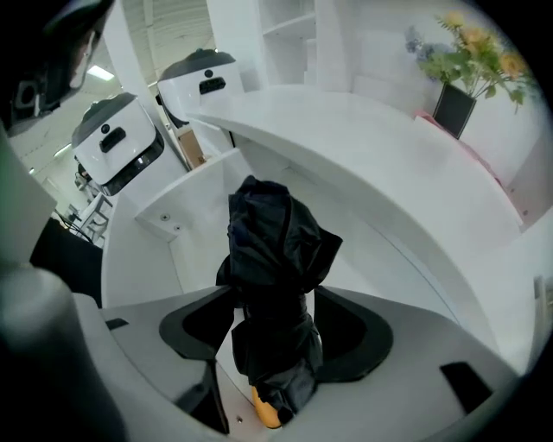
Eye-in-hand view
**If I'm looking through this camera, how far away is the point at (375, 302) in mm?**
~61 mm

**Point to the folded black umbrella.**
(275, 286)

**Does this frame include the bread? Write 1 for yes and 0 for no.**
0

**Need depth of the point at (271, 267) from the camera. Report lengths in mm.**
~90 mm

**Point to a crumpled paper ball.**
I don't see a crumpled paper ball.

